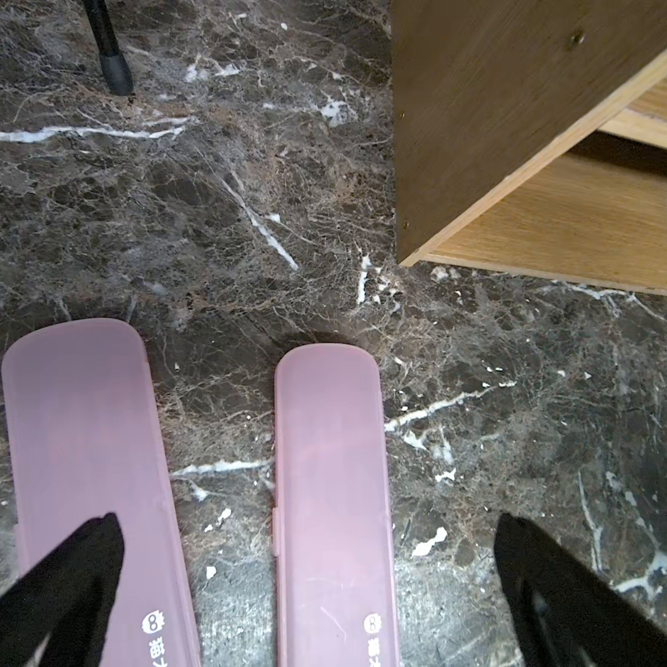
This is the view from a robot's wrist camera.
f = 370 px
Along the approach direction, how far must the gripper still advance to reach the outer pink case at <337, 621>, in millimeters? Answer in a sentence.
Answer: It's 62 mm.
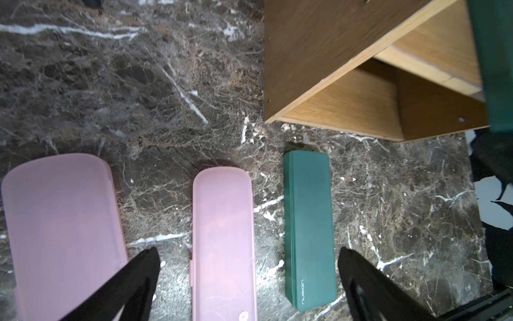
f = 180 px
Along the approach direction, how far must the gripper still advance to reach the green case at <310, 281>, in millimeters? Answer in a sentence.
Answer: It's 78 mm.
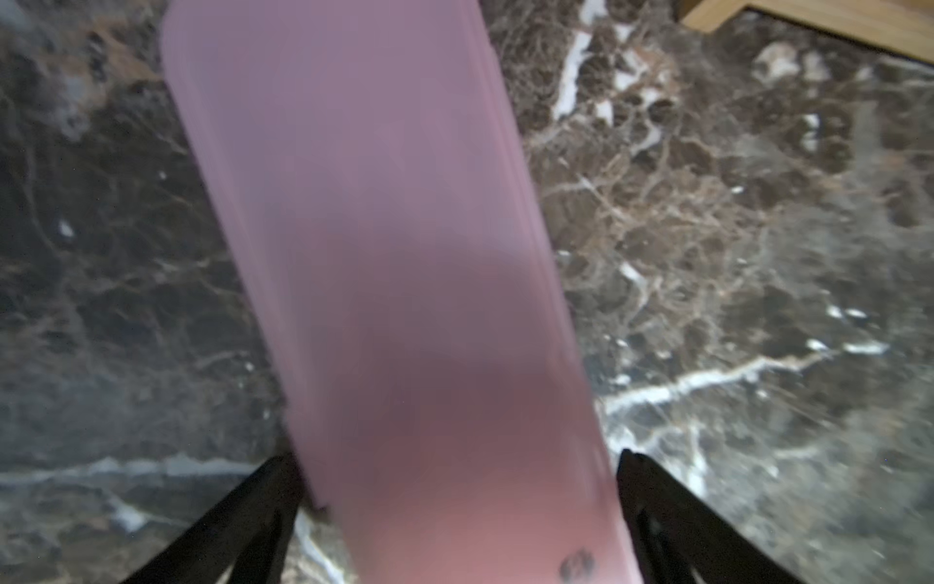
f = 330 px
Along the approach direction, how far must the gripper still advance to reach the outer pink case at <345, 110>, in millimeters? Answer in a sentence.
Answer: It's 40 mm.
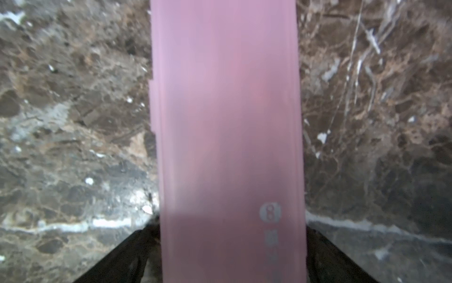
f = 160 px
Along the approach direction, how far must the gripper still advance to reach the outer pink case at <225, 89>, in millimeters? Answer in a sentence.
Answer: It's 36 mm.
